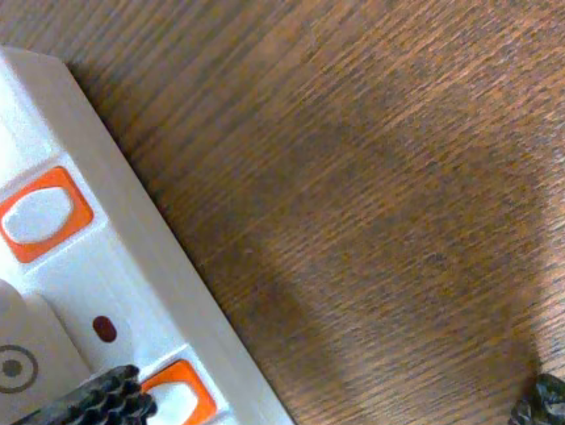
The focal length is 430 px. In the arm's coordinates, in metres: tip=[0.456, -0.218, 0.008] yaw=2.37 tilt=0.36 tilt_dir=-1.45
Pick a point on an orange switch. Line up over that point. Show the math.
Orange switch: pixel (176, 388)
Where the gripper would land: (356, 357)
Offset right in the image ≈ -0.038 m
Offset up in the image ≈ -0.002 m
Image right, in the arm's axes = (cos(yaw), sin(yaw)) = (cos(2.37), sin(2.37)) = (-0.717, 0.697)
Image up, in the arm's axes = (-sin(yaw), cos(yaw)) = (-0.697, -0.717)
Move = offset right × image right + offset up × image up = -0.038 × (-0.717, 0.697) + (-0.002) × (-0.697, -0.717) = (0.029, -0.025) m
Target = tip + move = (0.456, -0.218) + (0.029, -0.025) = (0.485, -0.243) m
Distance to move = √(0.029² + (-0.025)²) = 0.038 m
Already lined up (within 0.02 m)? 0.038 ≥ 0.02, so no
